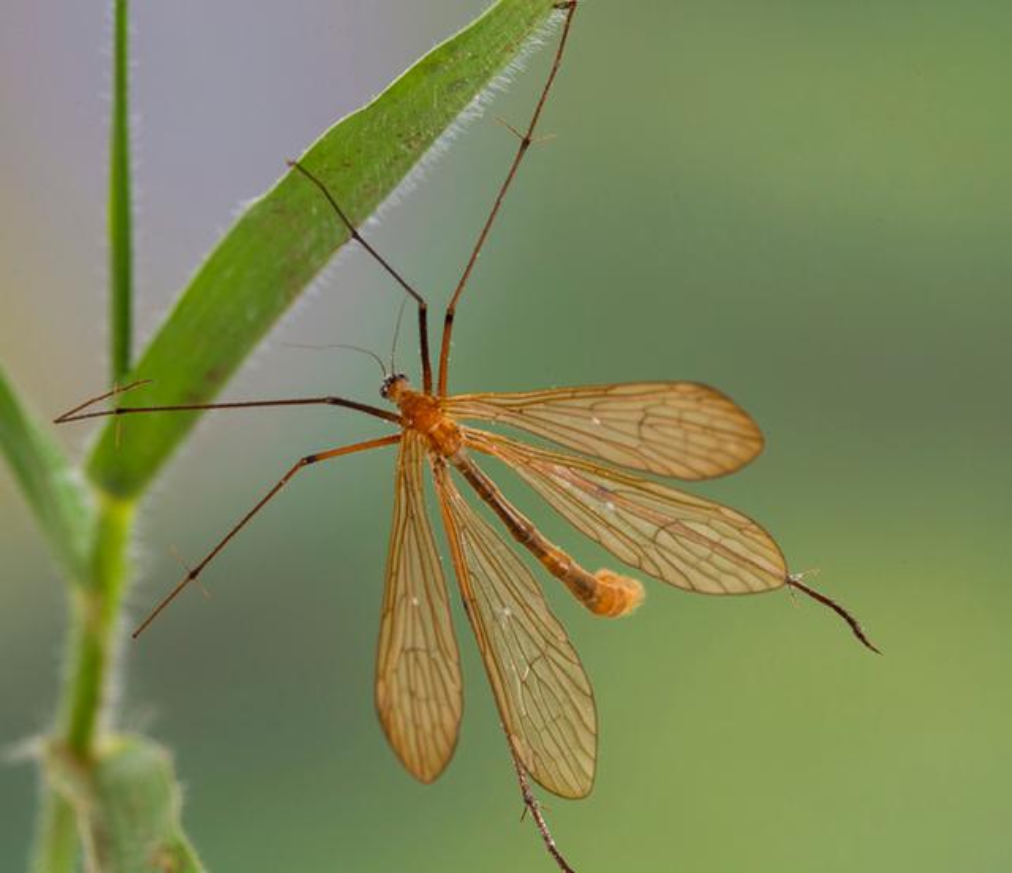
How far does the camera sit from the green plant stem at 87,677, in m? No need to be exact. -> About 0.12 m
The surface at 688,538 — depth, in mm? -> About 135 mm
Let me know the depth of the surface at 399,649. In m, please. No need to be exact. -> About 0.14 m
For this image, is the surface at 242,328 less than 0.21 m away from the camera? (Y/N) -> Y
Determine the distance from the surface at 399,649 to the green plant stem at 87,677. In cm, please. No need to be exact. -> About 2 cm
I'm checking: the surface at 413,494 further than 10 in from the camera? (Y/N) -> N
